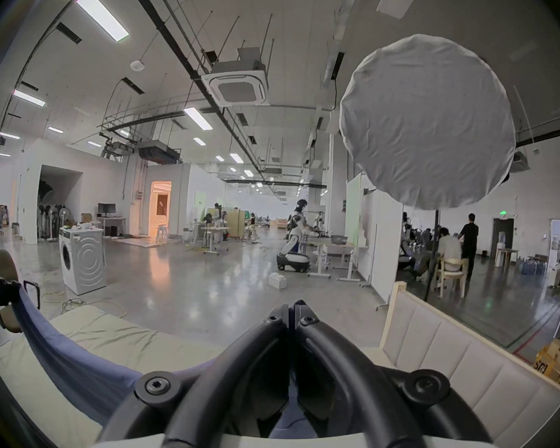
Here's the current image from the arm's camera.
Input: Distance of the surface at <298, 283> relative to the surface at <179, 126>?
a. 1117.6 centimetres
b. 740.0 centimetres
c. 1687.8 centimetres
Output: b.
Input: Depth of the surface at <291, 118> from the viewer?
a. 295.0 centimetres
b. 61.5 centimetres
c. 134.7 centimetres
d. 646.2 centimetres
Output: d.
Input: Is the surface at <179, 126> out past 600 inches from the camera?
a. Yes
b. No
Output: b.
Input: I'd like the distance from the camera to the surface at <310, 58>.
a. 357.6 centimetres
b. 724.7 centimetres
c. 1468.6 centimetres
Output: a.
